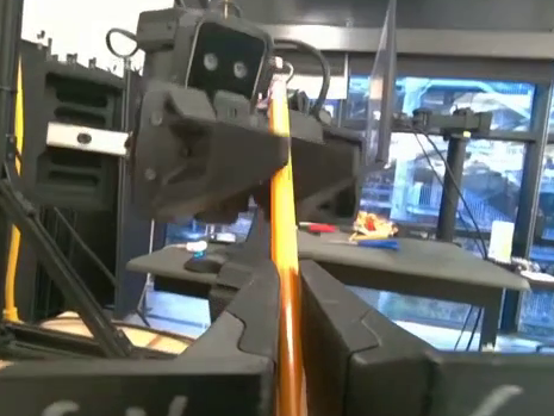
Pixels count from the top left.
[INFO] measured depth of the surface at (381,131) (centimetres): 82.9
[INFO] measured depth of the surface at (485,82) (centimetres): 314.2
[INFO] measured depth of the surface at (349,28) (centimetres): 308.8
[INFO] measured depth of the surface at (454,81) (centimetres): 316.9
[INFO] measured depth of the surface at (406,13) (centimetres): 310.3
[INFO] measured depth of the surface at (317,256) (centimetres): 74.2
